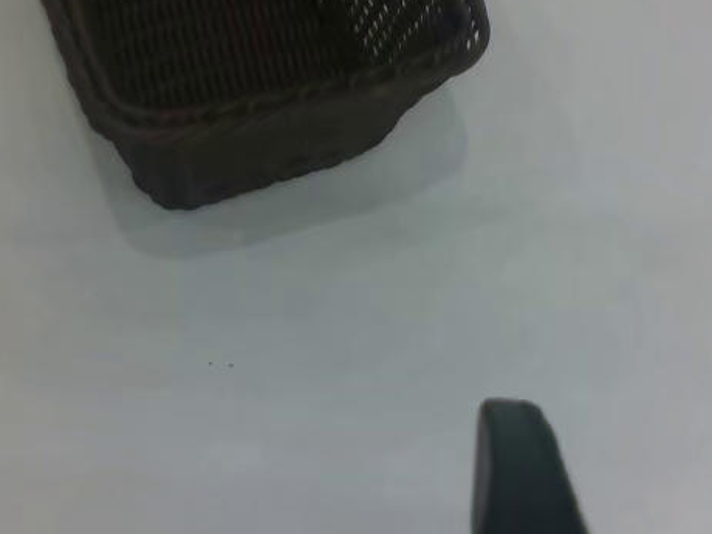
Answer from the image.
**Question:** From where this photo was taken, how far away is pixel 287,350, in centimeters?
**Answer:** 45.9 centimeters.

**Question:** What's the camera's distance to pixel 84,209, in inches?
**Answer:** 19.1 inches.

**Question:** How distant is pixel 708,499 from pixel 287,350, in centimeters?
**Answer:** 20.6 centimeters.

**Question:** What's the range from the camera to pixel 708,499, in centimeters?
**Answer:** 44.8 centimeters.

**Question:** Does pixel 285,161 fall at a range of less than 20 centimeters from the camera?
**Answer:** No.

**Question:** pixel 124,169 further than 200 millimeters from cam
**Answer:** Yes.

